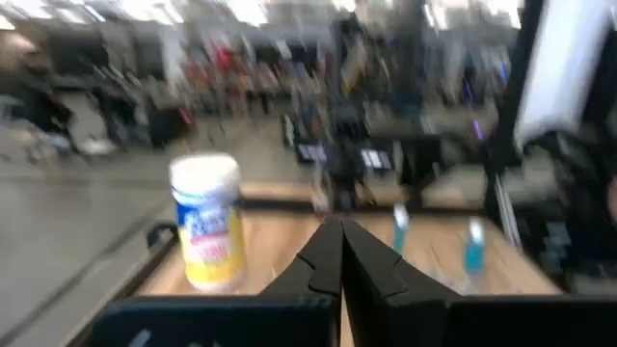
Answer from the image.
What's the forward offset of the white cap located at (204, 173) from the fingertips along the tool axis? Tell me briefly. 13 inches forward.
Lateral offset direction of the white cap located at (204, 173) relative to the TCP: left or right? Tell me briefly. I'm going with left.
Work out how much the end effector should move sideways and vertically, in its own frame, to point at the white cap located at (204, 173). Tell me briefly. It's 7 inches left and 4 inches down.
